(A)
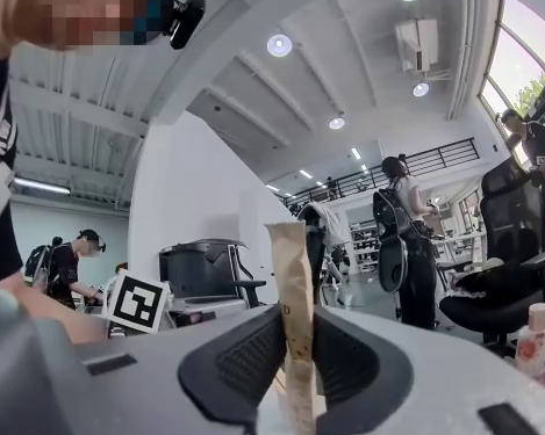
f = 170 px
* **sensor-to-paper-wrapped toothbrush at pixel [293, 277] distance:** 0.09 meters
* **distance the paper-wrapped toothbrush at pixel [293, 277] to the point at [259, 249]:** 2.23 meters
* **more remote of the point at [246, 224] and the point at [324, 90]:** the point at [324, 90]
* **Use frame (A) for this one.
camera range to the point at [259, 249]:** 2.28 meters
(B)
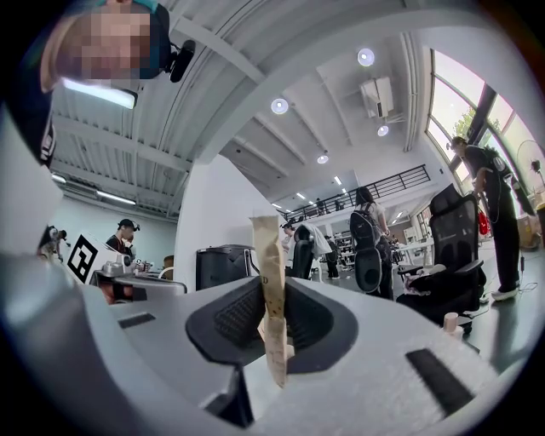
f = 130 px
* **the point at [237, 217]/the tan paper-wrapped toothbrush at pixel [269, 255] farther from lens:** the point at [237, 217]
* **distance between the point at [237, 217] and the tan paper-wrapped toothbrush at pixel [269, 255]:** 2.94 meters
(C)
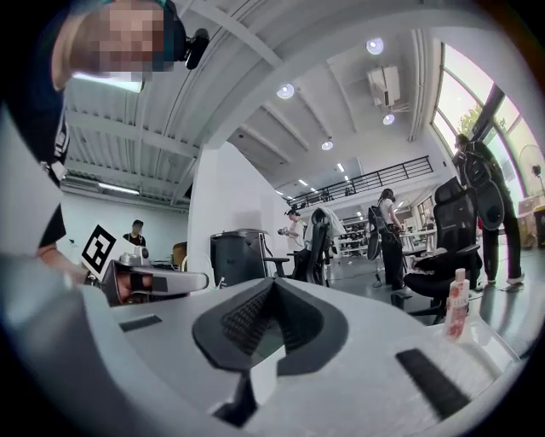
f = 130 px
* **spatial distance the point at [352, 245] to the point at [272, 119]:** 6.39 meters
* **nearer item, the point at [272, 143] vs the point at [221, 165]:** the point at [221, 165]
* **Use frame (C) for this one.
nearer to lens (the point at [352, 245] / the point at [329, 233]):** the point at [329, 233]
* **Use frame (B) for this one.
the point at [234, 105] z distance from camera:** 1.10 meters
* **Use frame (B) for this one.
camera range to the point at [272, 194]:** 7.91 meters
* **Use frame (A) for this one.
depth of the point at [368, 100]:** 4.72 meters
